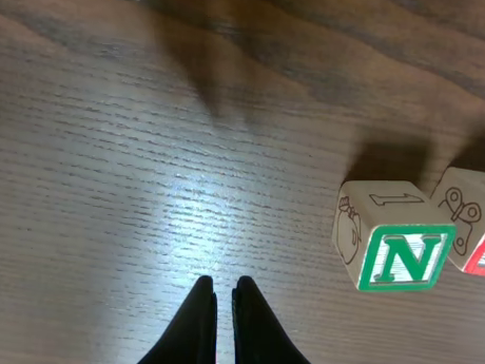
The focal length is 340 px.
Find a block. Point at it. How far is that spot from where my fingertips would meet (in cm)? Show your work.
Where the fingertips would meet: pixel (218, 295), depth ≈ 9.5 cm
Block: pixel (393, 232), depth ≈ 11.3 cm
Ahead = object depth − fingertip depth = 11.3 − 9.5 = 1.8 cm
Right of the fingertips ≈ 5.8 cm
Down from the fingertips ≈ -1.4 cm
Straight-line distance = √(ahead² + right² + down²) = √(1.8² + 5.8² + (-1.4)²) = 6.2 cm
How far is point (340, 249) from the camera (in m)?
0.140
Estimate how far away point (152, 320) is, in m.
0.170
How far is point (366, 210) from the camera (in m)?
0.120
